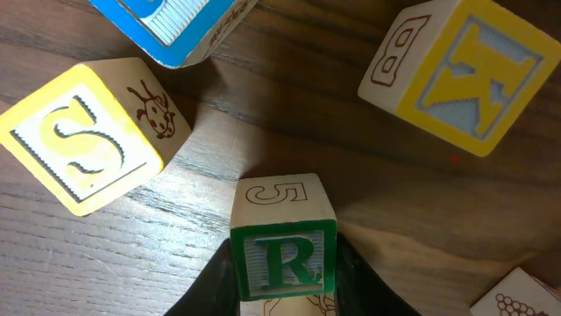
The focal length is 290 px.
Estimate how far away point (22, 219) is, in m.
0.105
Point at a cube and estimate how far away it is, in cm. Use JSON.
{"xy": [465, 62], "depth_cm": 6.4}
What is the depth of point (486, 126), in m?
0.070
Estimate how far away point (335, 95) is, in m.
0.096
